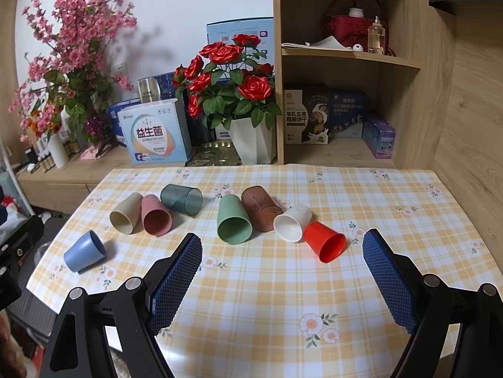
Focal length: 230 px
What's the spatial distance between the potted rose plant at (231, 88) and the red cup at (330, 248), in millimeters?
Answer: Approximately 460 millimeters.
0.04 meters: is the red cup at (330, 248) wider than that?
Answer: Yes
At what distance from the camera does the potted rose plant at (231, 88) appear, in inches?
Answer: About 22.3 inches.
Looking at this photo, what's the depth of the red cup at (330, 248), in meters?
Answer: Maybe 0.434 meters.
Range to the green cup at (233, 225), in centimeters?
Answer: 49.7 centimeters from the camera.
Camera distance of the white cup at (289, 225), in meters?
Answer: Approximately 0.481 meters.
